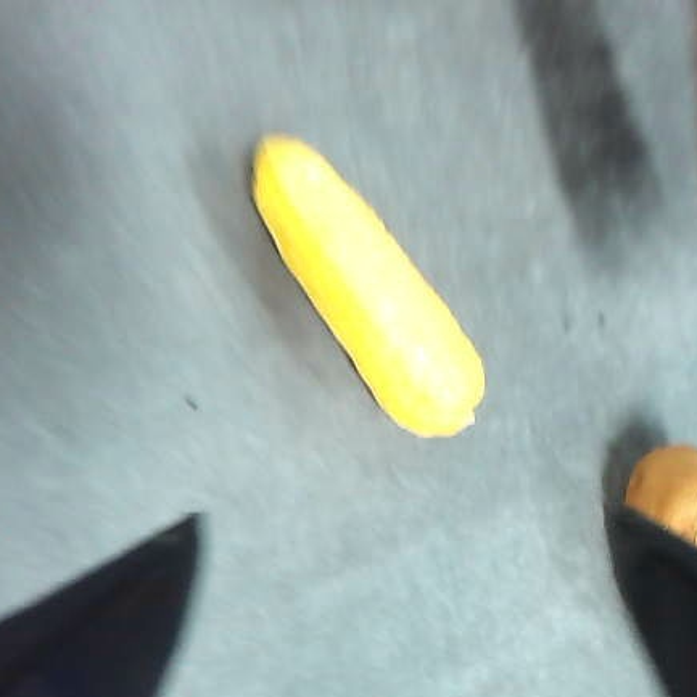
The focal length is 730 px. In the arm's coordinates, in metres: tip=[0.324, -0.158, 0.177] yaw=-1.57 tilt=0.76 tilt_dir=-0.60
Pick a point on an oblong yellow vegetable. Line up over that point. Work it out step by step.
Oblong yellow vegetable: pixel (409, 350)
Spot straight below the gripper: (205, 554)
Offset right in the picture ≈ 0.063 m
Offset up in the picture ≈ 0.075 m
Picture right, in the arm's axes = (cos(yaw), sin(yaw)) = (cos(-1.57), sin(-1.57)) = (0.001, -1.000)
Picture up, in the arm's axes = (-sin(yaw), cos(yaw)) = (1.000, 0.001)
Move = offset right × picture right + offset up × picture up = 0.063 × (0.001, -1.000) + 0.075 × (1.000, 0.001) = (0.075, -0.063) m
Goal = tip + move = (0.324, -0.158) + (0.075, -0.063) = (0.399, -0.221) m
Distance to move = √(0.075² + (-0.063)²) = 0.098 m
Lined up before moving (within 0.02 m)? 0.098 ≥ 0.02, so no
